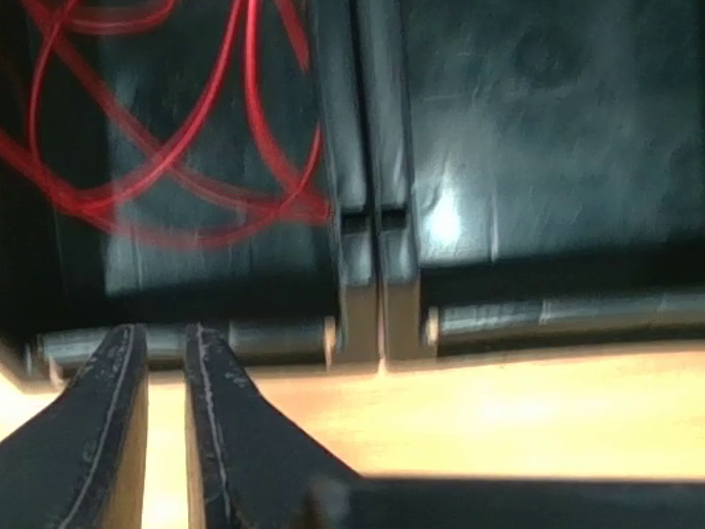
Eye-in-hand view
When you look at this photo, can you tell me which of the two, point column 630, row 151 or point column 363, row 163, is positioned farther away from the camera that took it? Return JSON.
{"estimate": "point column 630, row 151"}
What's the depth to the black bin @ column 351, row 167 in m? Return JSON.
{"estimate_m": 0.217}
I want to know how far point column 84, row 348 is from the camera. In m, please. Return JSON.
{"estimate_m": 0.261}
From this vantage point, how far off is point column 424, row 141 in m? Return JSON.
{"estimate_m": 0.294}
Seen from the camera, which is farther off, point column 284, row 485 or point column 522, row 249? Return JSON.
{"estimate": "point column 522, row 249"}
what depth is point column 407, row 188 at
In m, please. Return JSON.
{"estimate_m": 0.219}
Measure how far point column 407, row 188 and the black bin @ column 351, row 167 are from each other. In m, please. Return JSON.
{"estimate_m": 0.015}
Point column 630, row 151 from point column 284, row 485, distance in m? Return JSON.
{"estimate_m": 0.243}
